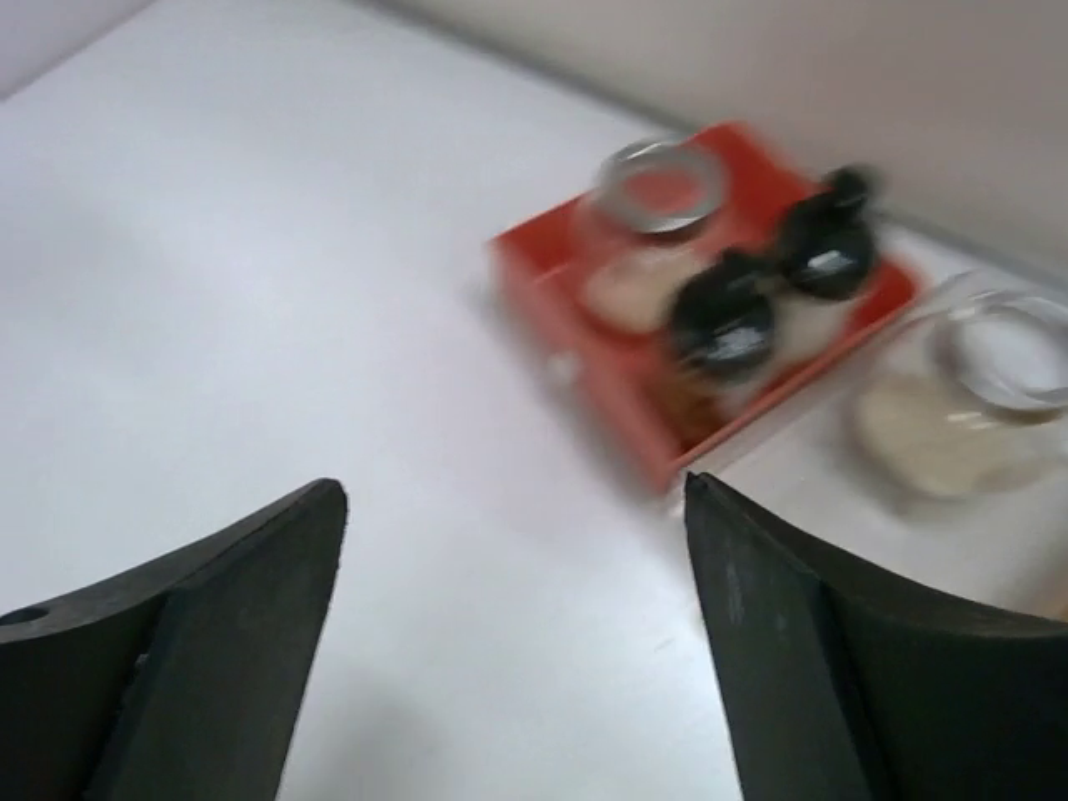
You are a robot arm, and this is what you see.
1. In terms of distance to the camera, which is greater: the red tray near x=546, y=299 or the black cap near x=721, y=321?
The red tray, I'd say.
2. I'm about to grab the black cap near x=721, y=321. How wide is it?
Looks like 1.9 in.
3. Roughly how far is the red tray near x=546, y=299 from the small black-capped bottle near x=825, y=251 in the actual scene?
Roughly 5.8 in in a straight line.
